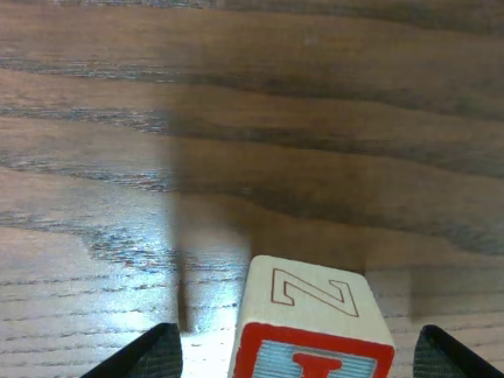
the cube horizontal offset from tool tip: right 0.5 centimeters
